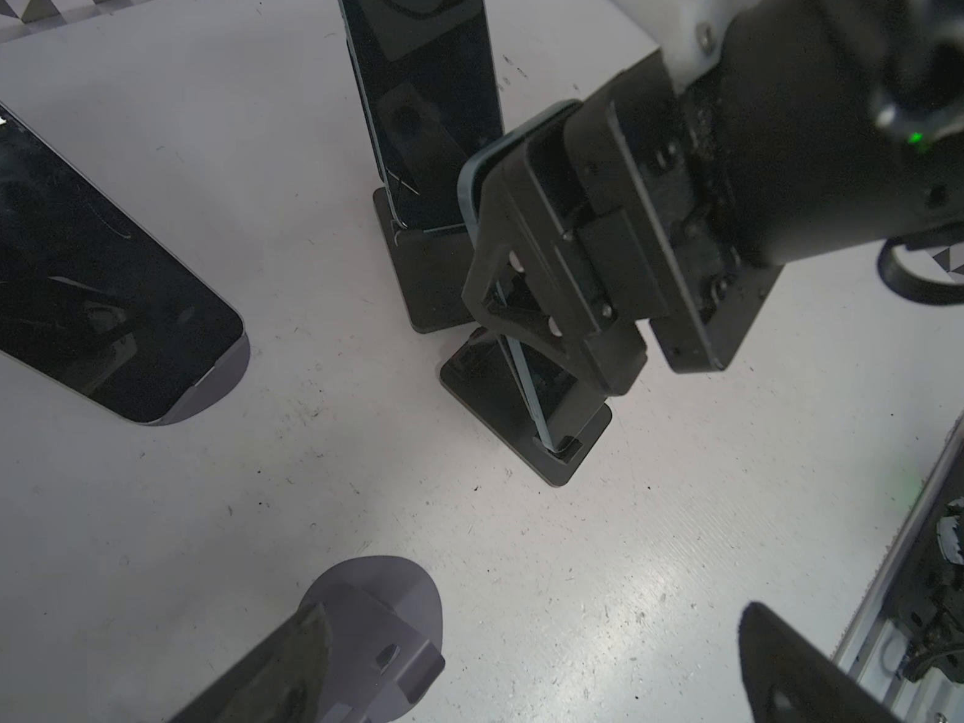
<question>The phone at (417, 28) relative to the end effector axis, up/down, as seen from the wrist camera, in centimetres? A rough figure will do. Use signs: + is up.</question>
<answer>+14</answer>
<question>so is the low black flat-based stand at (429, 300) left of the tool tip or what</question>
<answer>Yes.</answer>
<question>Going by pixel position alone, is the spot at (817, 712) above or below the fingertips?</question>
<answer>Below.</answer>
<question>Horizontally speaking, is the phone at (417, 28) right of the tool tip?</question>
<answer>No.</answer>
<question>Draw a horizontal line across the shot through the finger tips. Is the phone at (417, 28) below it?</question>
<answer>No.</answer>
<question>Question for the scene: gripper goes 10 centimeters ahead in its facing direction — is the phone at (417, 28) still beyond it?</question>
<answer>Yes.</answer>
